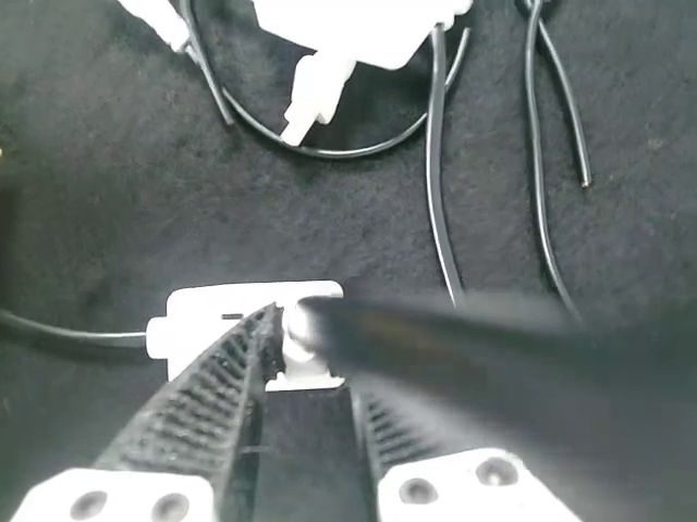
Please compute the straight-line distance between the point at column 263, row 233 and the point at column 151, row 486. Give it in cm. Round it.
A string stretched from the point at column 263, row 233 to the point at column 151, row 486 would measure 9 cm.
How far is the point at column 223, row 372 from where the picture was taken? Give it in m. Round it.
The distance from the camera to the point at column 223, row 372 is 0.10 m.
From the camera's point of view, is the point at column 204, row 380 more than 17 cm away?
nope
